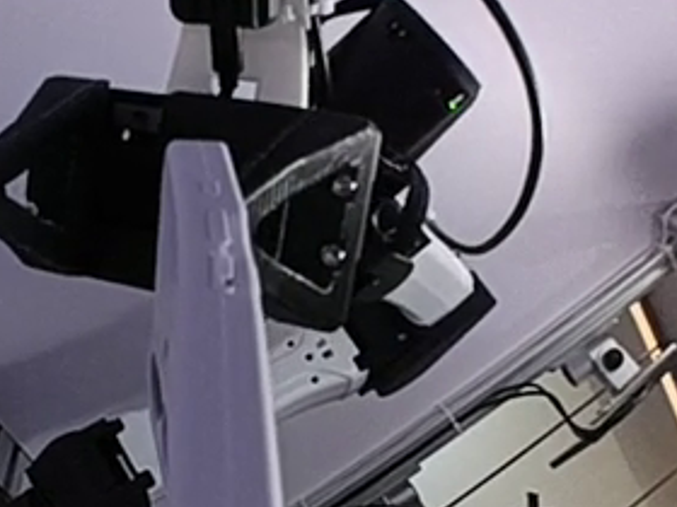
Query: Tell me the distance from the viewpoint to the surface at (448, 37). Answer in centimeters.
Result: I'd estimate 79.5 centimeters.
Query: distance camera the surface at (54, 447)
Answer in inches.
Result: About 21.8 inches from the camera.
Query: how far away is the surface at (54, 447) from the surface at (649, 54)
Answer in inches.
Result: It's about 28.3 inches.
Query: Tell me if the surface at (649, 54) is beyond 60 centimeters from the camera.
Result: Yes
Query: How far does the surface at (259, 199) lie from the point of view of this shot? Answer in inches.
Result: That's 7.8 inches.
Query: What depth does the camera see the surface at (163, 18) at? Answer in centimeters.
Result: Roughly 72.0 centimeters from the viewpoint.
